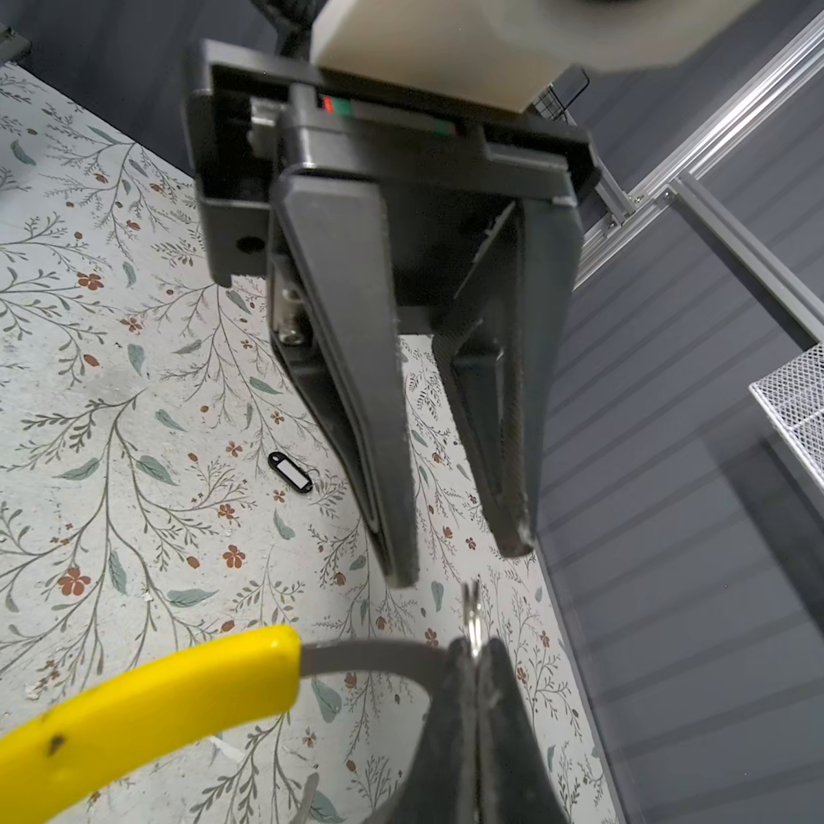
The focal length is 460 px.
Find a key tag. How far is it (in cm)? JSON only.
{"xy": [281, 461], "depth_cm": 43.4}
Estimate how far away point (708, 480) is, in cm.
59.7
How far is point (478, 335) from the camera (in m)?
0.142
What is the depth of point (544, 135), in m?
0.126
